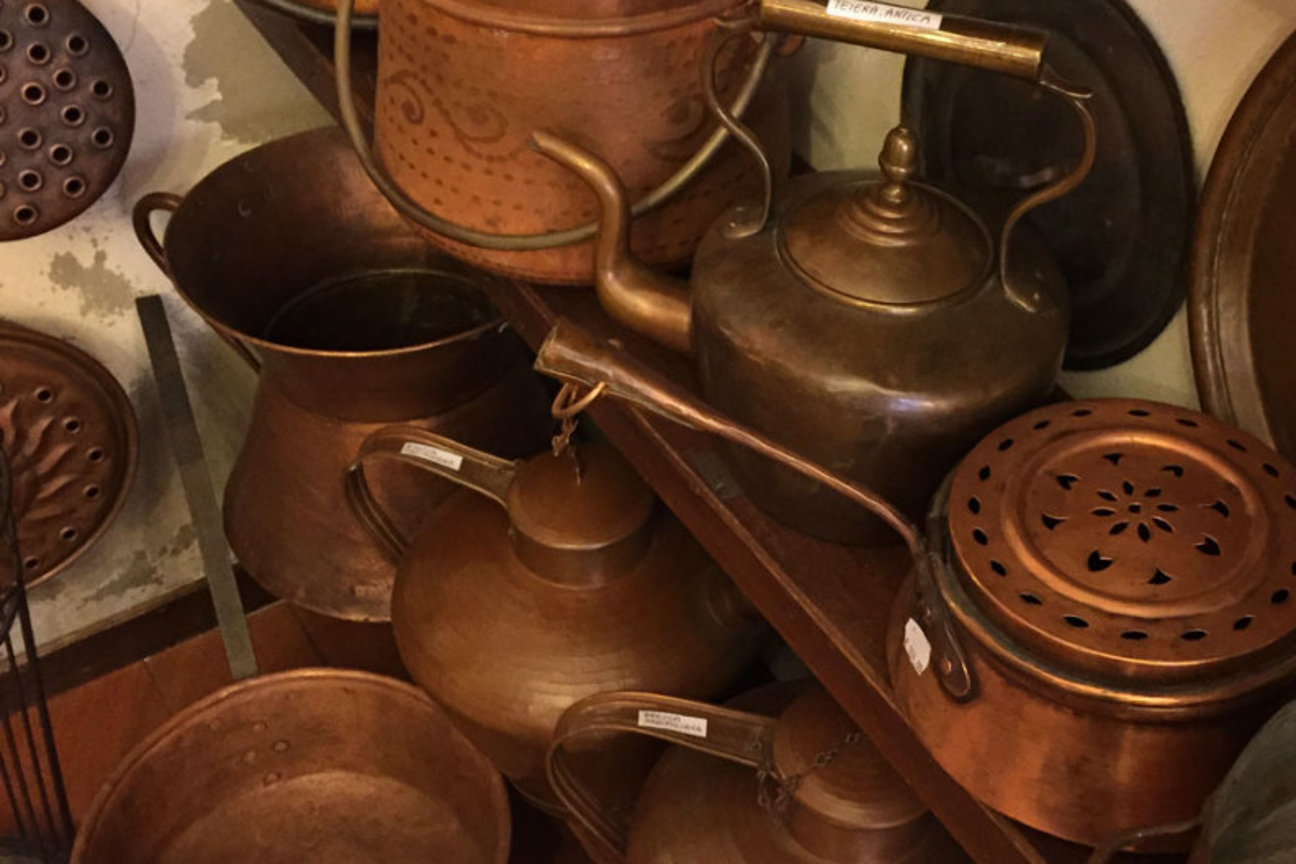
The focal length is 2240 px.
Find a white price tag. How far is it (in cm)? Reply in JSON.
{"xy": [884, 13], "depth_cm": 114.8}
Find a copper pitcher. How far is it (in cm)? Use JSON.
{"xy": [858, 292], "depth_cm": 117.3}
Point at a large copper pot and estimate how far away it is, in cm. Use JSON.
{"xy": [1082, 601], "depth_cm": 102.6}
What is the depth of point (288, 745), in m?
1.755
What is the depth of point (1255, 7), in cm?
118.0
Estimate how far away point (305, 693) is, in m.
1.729
